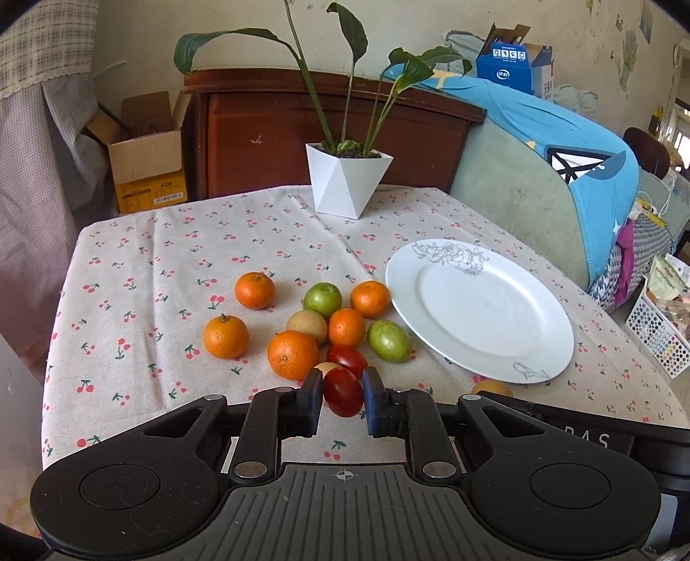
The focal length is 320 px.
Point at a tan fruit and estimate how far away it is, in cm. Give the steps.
Pixel: (307, 327)
Opposite edges: (291, 315), (327, 333)
Apparent span = √((327 - 291)² + (333 - 315)²) = 40 px
True span ≈ 2.8 cm
Depth = focal length · true span / apparent span = 320 · 2.8 / 40 = 22.4 cm
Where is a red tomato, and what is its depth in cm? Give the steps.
Pixel: (343, 393)
Opposite edges: (330, 370), (355, 414)
Apparent span = √((355 - 330)² + (414 - 370)²) = 51 px
True span ≈ 2.3 cm
Depth = focal length · true span / apparent span = 320 · 2.3 / 51 = 14.4 cm
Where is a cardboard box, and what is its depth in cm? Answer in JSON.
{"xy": [147, 160], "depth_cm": 39.8}
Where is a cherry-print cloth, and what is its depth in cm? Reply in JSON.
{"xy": [173, 259], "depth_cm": 27.4}
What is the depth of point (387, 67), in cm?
67.8
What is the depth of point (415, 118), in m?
0.439
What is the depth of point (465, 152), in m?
0.537
